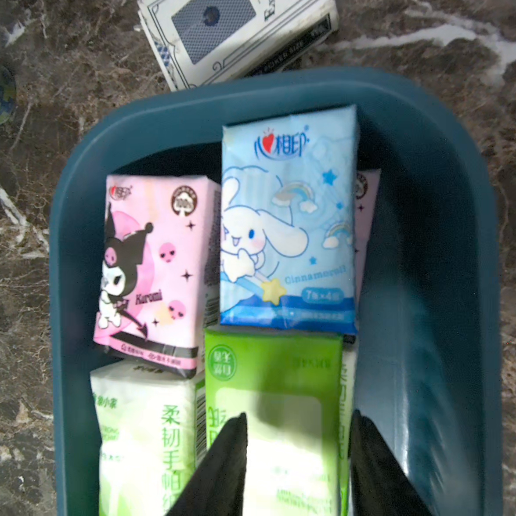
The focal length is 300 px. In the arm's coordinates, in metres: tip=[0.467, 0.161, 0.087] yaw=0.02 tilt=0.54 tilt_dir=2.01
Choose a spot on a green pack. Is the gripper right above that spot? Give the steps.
Green pack: at (273, 377)
Spot straight below the gripper: (302, 415)
Error right in the picture ≈ -0.010 m
Error up in the picture ≈ 0.011 m
Picture right, in the arm's axes = (cos(yaw), sin(yaw)) = (cos(0.02), sin(0.02)) = (1.000, 0.020)
Picture up, in the arm's axes = (-sin(yaw), cos(yaw)) = (-0.020, 1.000)
Move = error right × picture right + error up × picture up = -0.010 × (1.000, 0.020) + 0.011 × (-0.020, 1.000) = (-0.010, 0.011) m
New position = tip + move = (0.467, 0.161) + (-0.010, 0.011) = (0.457, 0.172) m
Distance to move = √((-0.010)² + 0.011²) = 0.015 m
Lined up (within 0.02 m)? 0.015 < 0.02, so yes
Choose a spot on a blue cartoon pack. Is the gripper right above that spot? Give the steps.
Blue cartoon pack: at (287, 225)
Spot straight below the gripper: (302, 415)
Error right in the picture ≈ -0.006 m
Error up in the picture ≈ 0.062 m
Picture right, in the arm's axes = (cos(yaw), sin(yaw)) = (cos(0.02), sin(0.02)) = (1.000, 0.020)
Picture up, in the arm's axes = (-sin(yaw), cos(yaw)) = (-0.020, 1.000)
Move = error right × picture right + error up × picture up = -0.006 × (1.000, 0.020) + 0.062 × (-0.020, 1.000) = (-0.007, 0.062) m
New position = tip + move = (0.467, 0.161) + (-0.007, 0.062) = (0.460, 0.223) m
Distance to move = √((-0.007)² + 0.062²) = 0.062 m
Lined up (within 0.02 m)? 0.062 ≥ 0.02, so no
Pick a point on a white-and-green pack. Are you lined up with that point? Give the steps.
White-and-green pack: at (141, 427)
Spot straight below the gripper: (302, 415)
Error right in the picture ≈ -0.066 m
Error up in the picture ≈ -0.013 m
Picture right, in the arm's axes = (cos(yaw), sin(yaw)) = (cos(0.02), sin(0.02)) = (1.000, 0.020)
Picture up, in the arm's axes = (-sin(yaw), cos(yaw)) = (-0.020, 1.000)
Move = error right × picture right + error up × picture up = -0.066 × (1.000, 0.020) + (-0.013) × (-0.020, 1.000) = (-0.066, -0.014) m
New position = tip + move = (0.467, 0.161) + (-0.066, -0.014) = (0.401, 0.147) m
Distance to move = √((-0.066)² + (-0.014)²) = 0.067 m
Lined up (within 0.02 m)? 0.067 ≥ 0.02, so no
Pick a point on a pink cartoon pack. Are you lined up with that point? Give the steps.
Pink cartoon pack: at (155, 263)
Spot straight below the gripper: (302, 415)
Error right in the picture ≈ -0.060 m
Error up in the picture ≈ 0.049 m
Picture right, in the arm's axes = (cos(yaw), sin(yaw)) = (cos(0.02), sin(0.02)) = (1.000, 0.020)
Picture up, in the arm's axes = (-sin(yaw), cos(yaw)) = (-0.020, 1.000)
Move = error right × picture right + error up × picture up = -0.060 × (1.000, 0.020) + 0.049 × (-0.020, 1.000) = (-0.061, 0.048) m
New position = tip + move = (0.467, 0.161) + (-0.061, 0.048) = (0.406, 0.209) m
Distance to move = √((-0.061)² + 0.048²) = 0.078 m
Lined up (within 0.02 m)? 0.078 ≥ 0.02, so no
